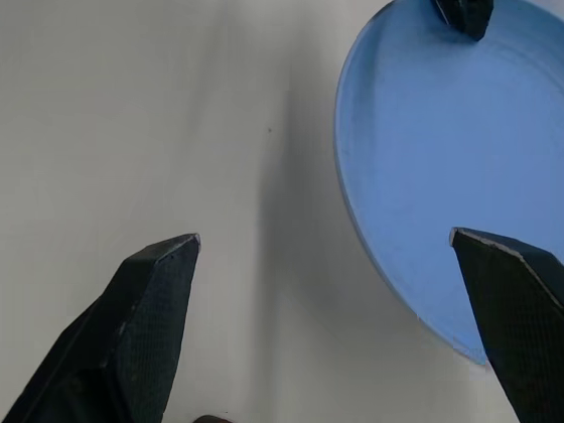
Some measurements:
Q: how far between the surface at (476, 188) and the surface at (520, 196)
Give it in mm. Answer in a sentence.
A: The actual distance between the surface at (476, 188) and the surface at (520, 196) is close to 28 mm.
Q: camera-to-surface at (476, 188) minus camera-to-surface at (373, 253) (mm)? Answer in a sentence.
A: With the surface at (373, 253) set to zero depth, the surface at (476, 188) sits at 50 mm.
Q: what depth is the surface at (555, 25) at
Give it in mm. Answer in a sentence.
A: The range from the camera to the surface at (555, 25) is 211 mm.
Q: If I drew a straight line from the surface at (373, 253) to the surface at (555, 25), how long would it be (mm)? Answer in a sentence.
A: The segment joining the surface at (373, 253) and the surface at (555, 25) has a length of 178 mm.
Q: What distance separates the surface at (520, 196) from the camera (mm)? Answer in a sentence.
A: The image puts the surface at (520, 196) at a depth of 202 mm.
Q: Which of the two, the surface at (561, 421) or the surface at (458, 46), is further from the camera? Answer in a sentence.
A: Of the pair the surface at (561, 421) and the surface at (458, 46), the one farther out is the surface at (458, 46).
